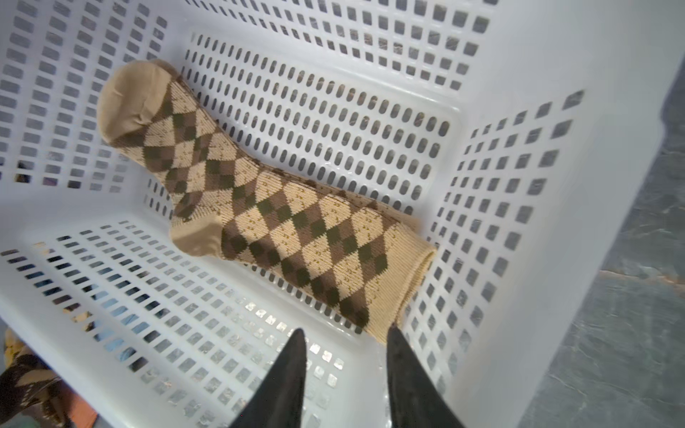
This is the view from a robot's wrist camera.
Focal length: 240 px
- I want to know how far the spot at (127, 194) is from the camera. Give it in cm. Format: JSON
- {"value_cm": 23.7}
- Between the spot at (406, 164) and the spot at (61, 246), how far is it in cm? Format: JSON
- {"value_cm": 26.8}
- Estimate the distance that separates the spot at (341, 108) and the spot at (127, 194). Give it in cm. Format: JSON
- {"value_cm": 22.6}
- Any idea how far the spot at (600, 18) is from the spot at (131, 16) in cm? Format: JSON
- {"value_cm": 30.6}
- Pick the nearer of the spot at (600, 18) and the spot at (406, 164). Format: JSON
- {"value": "spot at (600, 18)"}
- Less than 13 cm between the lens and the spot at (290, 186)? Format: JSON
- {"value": false}
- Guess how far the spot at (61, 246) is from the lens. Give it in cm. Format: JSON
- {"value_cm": 18.3}
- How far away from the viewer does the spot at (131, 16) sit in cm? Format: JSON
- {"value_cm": 20.3}
